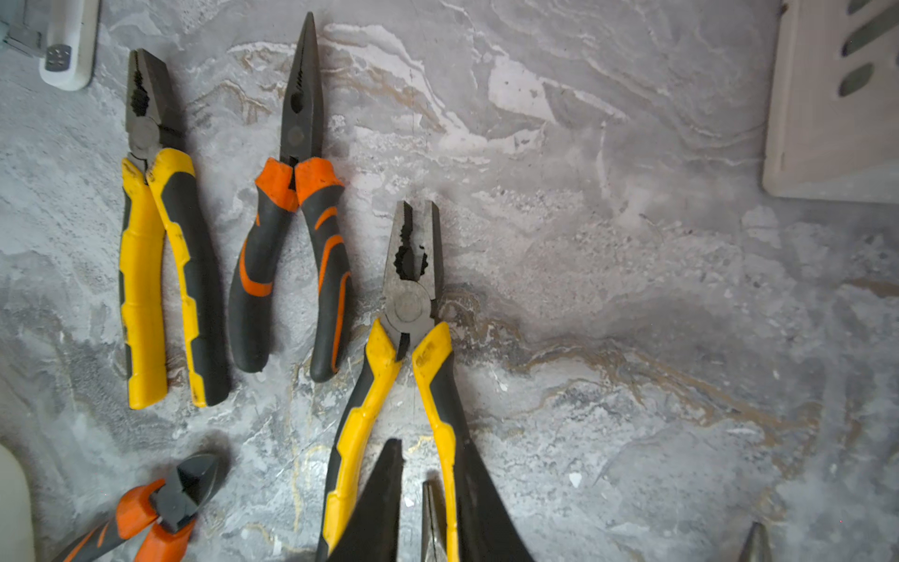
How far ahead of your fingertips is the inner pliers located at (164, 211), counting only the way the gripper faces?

The inner pliers located at (164, 211) is 9.2 centimeters ahead.

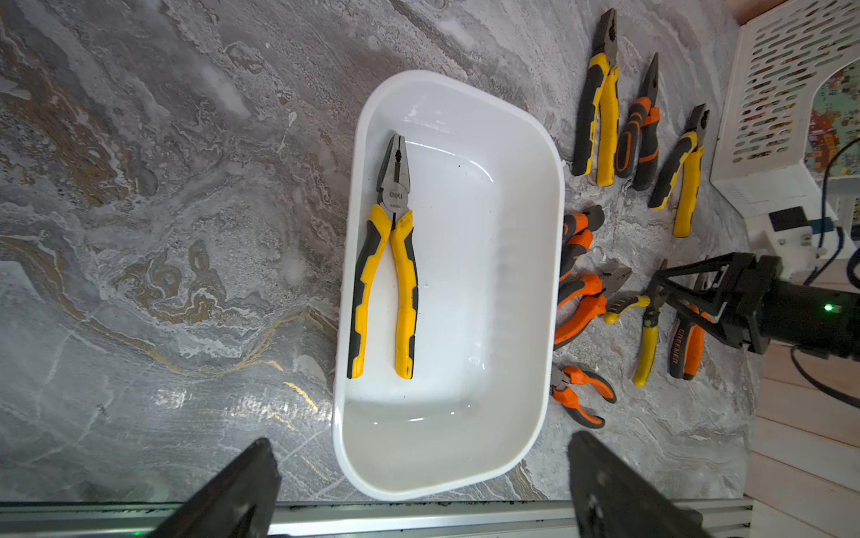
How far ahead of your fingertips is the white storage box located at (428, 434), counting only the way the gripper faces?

The white storage box located at (428, 434) is 9.8 centimeters ahead.

